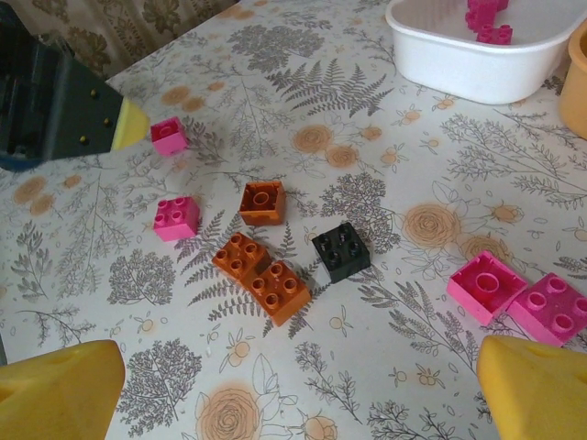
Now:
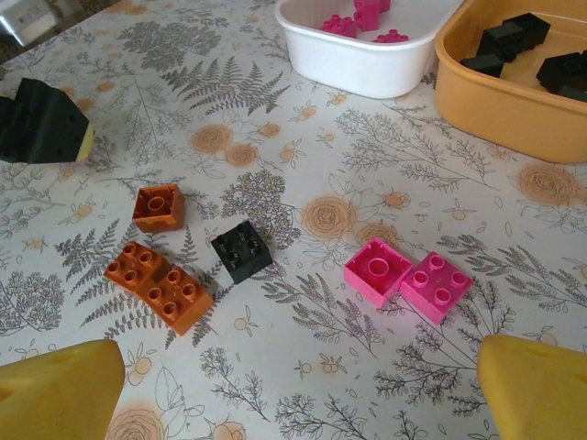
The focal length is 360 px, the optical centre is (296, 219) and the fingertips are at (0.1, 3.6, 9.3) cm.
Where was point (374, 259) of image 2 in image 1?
[482, 274]
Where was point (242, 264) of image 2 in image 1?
[342, 264]
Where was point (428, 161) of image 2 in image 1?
[547, 174]
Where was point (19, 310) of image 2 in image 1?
[138, 283]
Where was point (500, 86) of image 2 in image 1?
out of view
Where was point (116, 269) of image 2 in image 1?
[223, 257]
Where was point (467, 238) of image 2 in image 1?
out of view
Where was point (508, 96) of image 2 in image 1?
out of view
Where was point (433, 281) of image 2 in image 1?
[551, 305]
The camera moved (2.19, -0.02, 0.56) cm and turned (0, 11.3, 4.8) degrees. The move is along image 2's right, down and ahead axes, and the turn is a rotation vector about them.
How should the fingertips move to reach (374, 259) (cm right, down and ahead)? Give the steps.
Same point in image 1: (482, 274)
Lens distortion: small, but the point shifts too little to triangulate reliably
Depth by eye ≈ 22.9 cm
Right of the camera = (x − centre x) × depth / focal length = (374 − 296) × 22.9 / 360 = 5.0 cm
Down from the camera = (y − centre y) × depth / focal length = (259 − 219) × 22.9 / 360 = 2.5 cm
From the fingertips = (right, down, depth) − fingertips = (5.0, 2.5, 22.9) − (0.1, 3.6, 9.3) = (4.9, -1.1, 13.6) cm
Between the fingers? no
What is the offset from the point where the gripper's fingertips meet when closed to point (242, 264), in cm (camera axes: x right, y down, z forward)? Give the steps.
Same point in image 1: (342, 264)
Lens distortion: small
Without the rotation = (342, 264) rotated by (0, -11.3, -4.8) degrees = (274, 263)
Shift in x = 274 − 242 = 32 px
Pixels from centre = 274 − 296 = -22 px
Depth = (focal length × move right − pixels from centre × move ahead) / shift = (360 × 2.19 − (-22) × 0.56) / 32 = (788.4 − (-12.32)) / 32 = 800.72 / 32 = 25.0 cm
Right of the camera = (x − centre x) × depth / focal length = (242 − 296) × 25.0 / 360 = -3.8 cm
Down from the camera = (y − centre y) × depth / focal length = (264 − 219) × 25.0 / 360 = 3.1 cm
From the fingertips = (right, down, depth) − fingertips = (-3.8, 3.1, 25.0) − (0.1, 3.6, 9.3) = (-3.9, -0.5, 15.7) cm
Between the fingers? no
